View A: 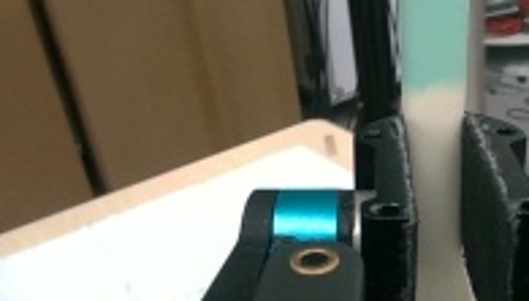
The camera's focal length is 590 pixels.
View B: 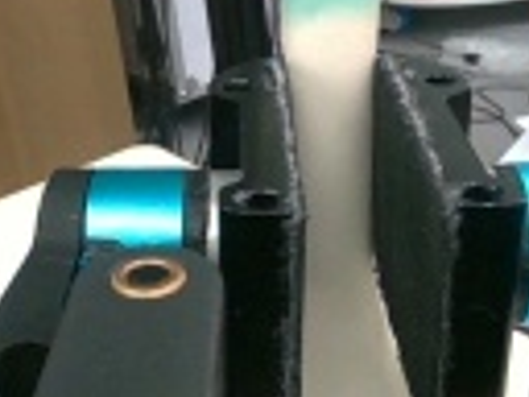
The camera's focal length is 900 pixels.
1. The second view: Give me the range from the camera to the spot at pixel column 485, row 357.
Estimated at 8 centimeters.
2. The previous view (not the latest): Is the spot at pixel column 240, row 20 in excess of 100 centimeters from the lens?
Yes.
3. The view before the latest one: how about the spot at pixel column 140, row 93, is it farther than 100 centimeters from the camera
Yes.
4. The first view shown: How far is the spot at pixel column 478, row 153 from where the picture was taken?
It's about 8 centimeters away.
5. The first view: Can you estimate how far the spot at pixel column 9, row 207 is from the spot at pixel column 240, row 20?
~96 centimeters
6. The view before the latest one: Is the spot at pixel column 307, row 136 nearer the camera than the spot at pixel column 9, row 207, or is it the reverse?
The spot at pixel column 307, row 136 is the nearer one.
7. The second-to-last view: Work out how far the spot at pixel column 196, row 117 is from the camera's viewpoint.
Approximately 214 centimeters.
